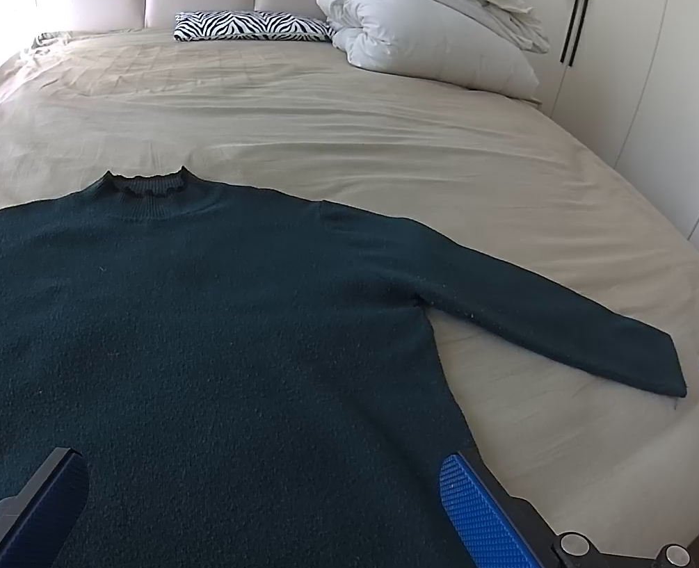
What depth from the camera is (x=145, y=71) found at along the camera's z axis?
0.91 m

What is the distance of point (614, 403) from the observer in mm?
336

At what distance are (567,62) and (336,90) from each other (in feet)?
5.07

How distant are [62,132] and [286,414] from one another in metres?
0.59

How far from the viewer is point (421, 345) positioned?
1.035 ft

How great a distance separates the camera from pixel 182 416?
0.757 feet

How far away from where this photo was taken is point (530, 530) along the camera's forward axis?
0.07m

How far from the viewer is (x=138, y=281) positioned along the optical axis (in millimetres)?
313

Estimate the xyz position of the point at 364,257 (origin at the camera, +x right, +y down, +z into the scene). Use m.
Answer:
(0.014, -0.024, 0.392)

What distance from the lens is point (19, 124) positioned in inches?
21.67

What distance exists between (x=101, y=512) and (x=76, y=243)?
259mm

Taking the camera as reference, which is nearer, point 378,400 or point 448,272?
point 378,400

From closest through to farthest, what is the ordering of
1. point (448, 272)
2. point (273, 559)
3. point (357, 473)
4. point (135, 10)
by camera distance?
point (273, 559) < point (357, 473) < point (448, 272) < point (135, 10)

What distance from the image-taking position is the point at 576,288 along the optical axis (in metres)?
0.46

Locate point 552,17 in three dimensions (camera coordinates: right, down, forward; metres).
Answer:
(1.043, -1.280, 1.608)

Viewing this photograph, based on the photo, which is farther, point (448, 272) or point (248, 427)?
point (448, 272)

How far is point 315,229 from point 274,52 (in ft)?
3.46
